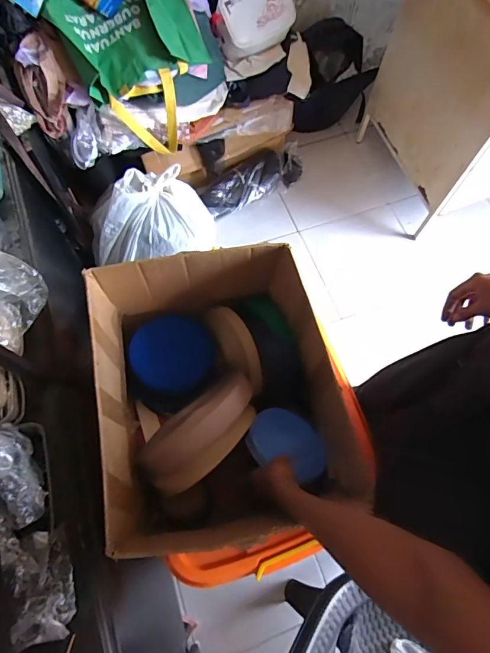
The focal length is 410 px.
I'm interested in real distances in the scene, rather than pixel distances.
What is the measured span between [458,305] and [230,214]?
1.063 m

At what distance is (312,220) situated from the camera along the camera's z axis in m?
1.599

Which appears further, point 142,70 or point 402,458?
point 142,70

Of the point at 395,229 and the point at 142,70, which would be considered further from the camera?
the point at 395,229

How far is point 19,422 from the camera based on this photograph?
62.6cm

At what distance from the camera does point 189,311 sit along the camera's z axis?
87.3 centimetres

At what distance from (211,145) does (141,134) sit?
0.313 meters

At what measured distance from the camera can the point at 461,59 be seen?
3.645ft

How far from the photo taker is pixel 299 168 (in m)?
1.636

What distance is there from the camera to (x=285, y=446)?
713 millimetres

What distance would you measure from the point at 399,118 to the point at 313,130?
1.295 ft

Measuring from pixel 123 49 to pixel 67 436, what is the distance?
37.75 inches

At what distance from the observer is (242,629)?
3.674 feet

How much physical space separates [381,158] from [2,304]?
5.138 feet

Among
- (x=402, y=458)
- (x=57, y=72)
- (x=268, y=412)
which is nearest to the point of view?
(x=402, y=458)

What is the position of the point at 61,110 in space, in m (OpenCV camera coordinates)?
(-0.492, -0.578, 1.091)

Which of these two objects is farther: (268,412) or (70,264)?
(70,264)

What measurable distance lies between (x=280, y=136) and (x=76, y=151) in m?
0.745

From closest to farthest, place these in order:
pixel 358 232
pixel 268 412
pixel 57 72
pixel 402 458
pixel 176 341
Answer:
pixel 402 458, pixel 268 412, pixel 176 341, pixel 57 72, pixel 358 232

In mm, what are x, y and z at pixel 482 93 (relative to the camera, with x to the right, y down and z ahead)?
(656, -643, 1124)

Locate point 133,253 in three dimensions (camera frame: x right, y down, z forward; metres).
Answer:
(-0.341, -0.223, 1.243)

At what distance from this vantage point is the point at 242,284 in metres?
0.782

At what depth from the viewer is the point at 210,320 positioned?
87.1 cm
